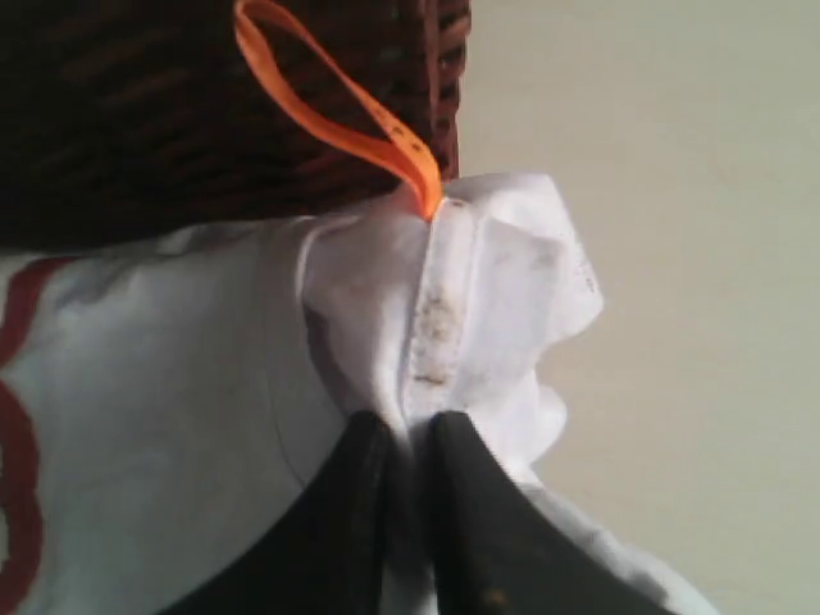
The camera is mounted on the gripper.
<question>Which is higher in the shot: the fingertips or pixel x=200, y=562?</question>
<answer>the fingertips</answer>
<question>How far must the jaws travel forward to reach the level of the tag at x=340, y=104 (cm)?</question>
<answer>8.2</answer>
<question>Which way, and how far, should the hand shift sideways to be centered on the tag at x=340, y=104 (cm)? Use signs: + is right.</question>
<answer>-1.7</answer>
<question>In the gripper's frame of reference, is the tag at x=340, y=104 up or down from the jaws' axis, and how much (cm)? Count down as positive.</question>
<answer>-5.7</answer>
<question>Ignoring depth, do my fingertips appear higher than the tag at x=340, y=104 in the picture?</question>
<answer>no</answer>
